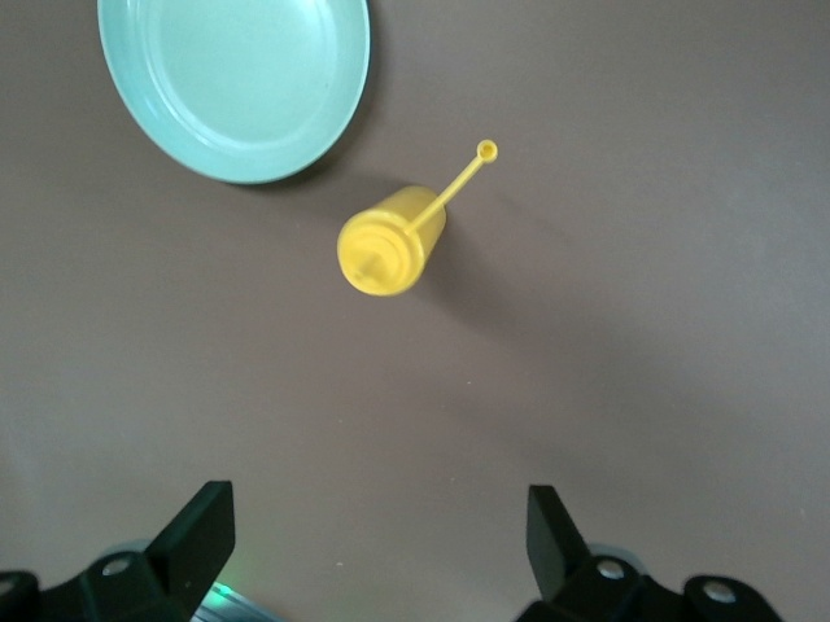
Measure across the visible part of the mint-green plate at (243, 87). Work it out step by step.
Real size ≈ 18.6 cm
Edges: (118, 91), (361, 91)
Apparent size = 361 - 118 = 243 px
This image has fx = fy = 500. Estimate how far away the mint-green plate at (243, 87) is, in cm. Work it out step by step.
Distance = focal length * real size / apparent size = 500 * 18.6 / 243 = 38.3 cm
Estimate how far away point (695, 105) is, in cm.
35.0
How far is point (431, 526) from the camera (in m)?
0.503
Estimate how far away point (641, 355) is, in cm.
41.5
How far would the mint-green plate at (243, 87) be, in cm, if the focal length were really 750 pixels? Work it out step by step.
Distance = focal length * real size / apparent size = 750 * 18.6 / 243 = 57.4 cm
